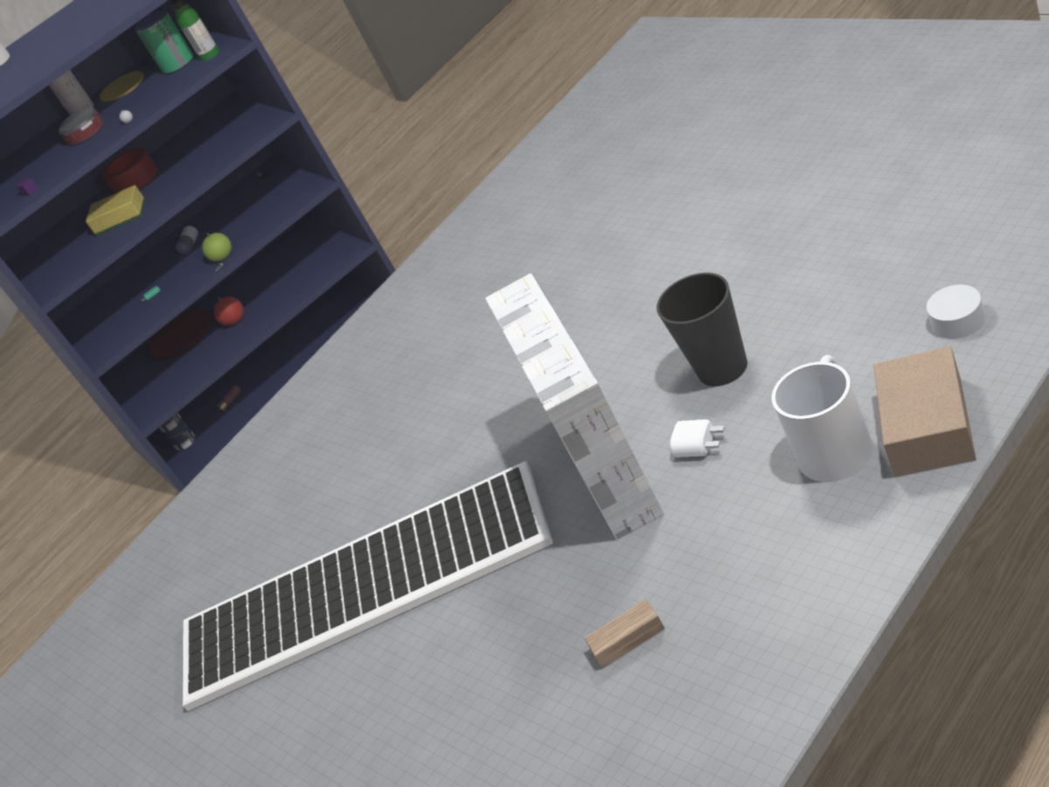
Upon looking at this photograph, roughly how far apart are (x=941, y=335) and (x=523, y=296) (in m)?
0.436

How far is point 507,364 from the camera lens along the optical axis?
1.740m

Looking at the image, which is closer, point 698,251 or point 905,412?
point 905,412

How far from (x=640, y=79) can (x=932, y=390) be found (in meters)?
0.929

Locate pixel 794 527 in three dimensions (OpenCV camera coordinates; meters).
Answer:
(0.260, 0.129, 1.362)

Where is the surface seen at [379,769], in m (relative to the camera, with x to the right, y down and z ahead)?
(-0.138, 0.359, 1.352)

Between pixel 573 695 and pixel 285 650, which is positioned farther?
pixel 285 650

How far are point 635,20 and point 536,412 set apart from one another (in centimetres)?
250.2

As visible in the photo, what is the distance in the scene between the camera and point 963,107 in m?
1.745

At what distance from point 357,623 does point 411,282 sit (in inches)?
24.51

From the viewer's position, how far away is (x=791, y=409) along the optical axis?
140.4 cm

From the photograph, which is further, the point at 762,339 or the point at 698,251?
the point at 698,251

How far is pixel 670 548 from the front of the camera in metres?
1.407

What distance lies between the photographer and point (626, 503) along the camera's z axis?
142.2 cm

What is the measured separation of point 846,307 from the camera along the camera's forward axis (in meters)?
1.563

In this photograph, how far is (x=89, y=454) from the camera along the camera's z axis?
340.5cm

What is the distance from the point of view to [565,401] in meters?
1.333
